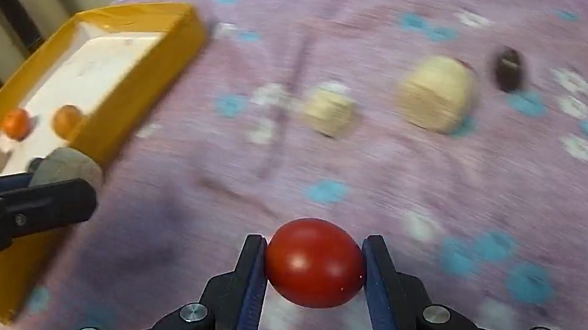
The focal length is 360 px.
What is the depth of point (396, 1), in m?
0.288
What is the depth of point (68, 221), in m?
0.123
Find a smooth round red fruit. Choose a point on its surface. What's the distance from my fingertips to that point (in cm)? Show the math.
Where the fingertips would meet: pixel (313, 251), depth ≈ 12.9 cm
Smooth round red fruit: pixel (314, 264), depth ≈ 10.2 cm
Ahead = object depth − fingertip depth = 10.2 − 12.9 = -2.7 cm
Right of the fingertips ≈ 0.0 cm
Down from the fingertips ≈ -0.4 cm
Straight-line distance = √(ahead² + right² + down²) = √((-2.7)² + 0.0² + (-0.4)²) = 2.7 cm
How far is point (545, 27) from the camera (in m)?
0.232
